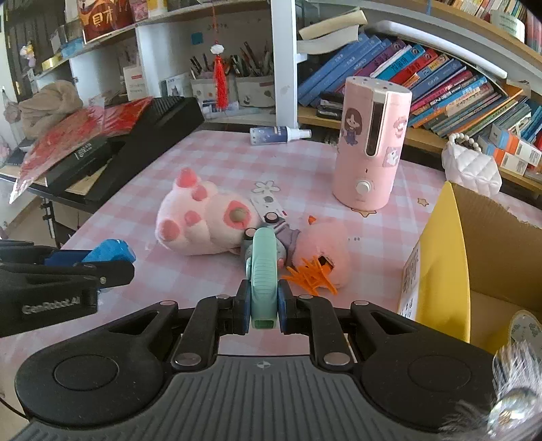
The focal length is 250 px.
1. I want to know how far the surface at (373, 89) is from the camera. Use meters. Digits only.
0.217
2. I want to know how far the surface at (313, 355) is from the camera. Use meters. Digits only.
0.060
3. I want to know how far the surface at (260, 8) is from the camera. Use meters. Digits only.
0.504
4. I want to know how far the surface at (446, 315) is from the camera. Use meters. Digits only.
0.106
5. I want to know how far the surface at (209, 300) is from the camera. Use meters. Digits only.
0.089
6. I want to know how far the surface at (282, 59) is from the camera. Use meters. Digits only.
0.391
